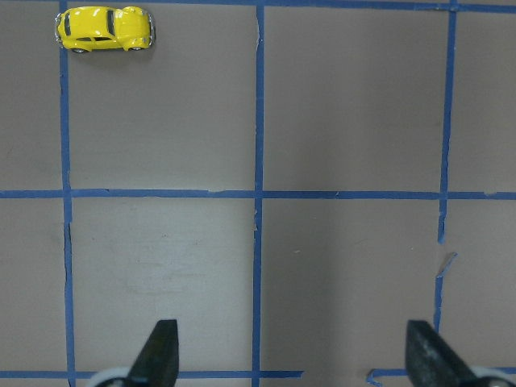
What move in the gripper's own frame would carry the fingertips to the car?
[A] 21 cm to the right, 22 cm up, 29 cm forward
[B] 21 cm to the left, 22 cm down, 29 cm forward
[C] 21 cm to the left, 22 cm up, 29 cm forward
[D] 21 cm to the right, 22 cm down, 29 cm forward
C

